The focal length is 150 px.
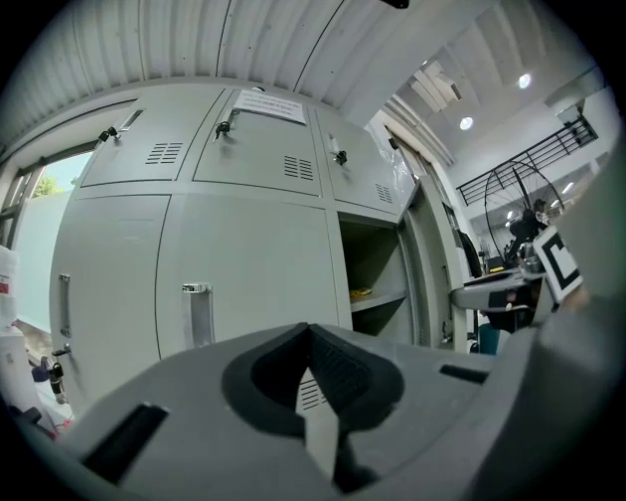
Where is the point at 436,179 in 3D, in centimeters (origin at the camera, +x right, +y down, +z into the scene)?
(383.0, -218.7, 361.7)

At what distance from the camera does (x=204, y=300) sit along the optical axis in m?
0.174

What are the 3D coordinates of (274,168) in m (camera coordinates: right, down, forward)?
(-0.079, -0.171, 0.283)

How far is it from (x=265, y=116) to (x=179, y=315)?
19.13 inches

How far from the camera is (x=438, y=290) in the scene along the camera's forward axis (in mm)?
298

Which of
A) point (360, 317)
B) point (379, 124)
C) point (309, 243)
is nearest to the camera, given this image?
point (309, 243)

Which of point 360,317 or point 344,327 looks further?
point 360,317

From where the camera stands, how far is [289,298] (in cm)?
22.8

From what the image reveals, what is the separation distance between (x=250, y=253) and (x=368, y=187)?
14.51 inches

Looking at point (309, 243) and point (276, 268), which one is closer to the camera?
point (276, 268)

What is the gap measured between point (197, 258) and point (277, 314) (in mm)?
145

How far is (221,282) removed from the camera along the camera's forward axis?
191 mm

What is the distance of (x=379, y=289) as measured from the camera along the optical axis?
0.543m

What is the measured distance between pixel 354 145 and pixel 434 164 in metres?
5.804

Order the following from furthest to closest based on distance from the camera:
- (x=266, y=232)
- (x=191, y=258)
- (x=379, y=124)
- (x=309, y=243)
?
1. (x=379, y=124)
2. (x=309, y=243)
3. (x=266, y=232)
4. (x=191, y=258)

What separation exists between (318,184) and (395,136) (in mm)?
4751

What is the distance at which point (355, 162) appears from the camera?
0.414m

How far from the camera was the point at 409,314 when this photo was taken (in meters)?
0.413

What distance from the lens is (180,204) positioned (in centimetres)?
18.7

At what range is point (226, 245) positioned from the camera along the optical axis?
0.207 m

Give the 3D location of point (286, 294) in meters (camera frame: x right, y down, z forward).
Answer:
(-0.041, 0.070, 0.228)

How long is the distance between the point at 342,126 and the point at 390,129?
13.828 ft

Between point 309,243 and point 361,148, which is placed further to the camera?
point 361,148
